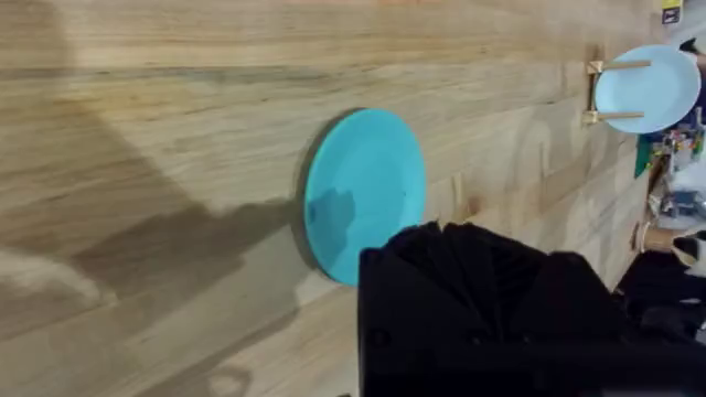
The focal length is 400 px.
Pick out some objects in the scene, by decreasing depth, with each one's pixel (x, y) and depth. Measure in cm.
- white plate: [664, 90]; 53.1 cm
- turquoise plate: [365, 183]; 26.0 cm

